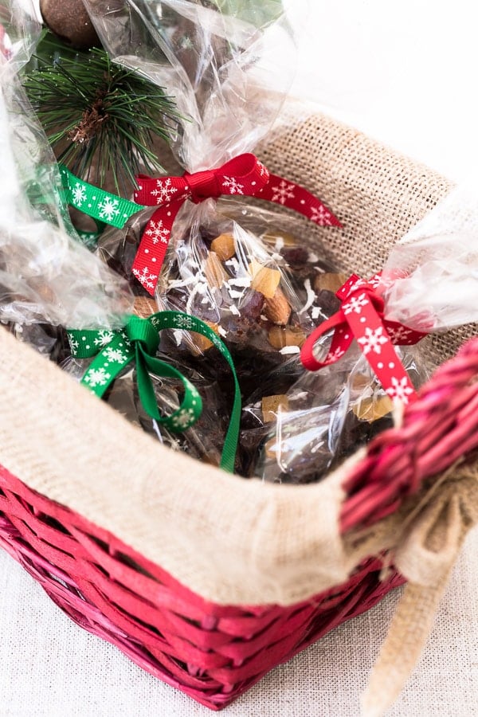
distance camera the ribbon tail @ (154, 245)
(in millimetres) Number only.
634
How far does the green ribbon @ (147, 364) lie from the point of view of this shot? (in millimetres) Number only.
574
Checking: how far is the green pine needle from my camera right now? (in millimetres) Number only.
629
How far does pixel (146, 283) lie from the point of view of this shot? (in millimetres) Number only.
620
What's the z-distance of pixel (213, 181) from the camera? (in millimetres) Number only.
643
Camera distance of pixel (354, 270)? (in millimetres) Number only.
712
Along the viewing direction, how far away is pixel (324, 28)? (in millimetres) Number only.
712
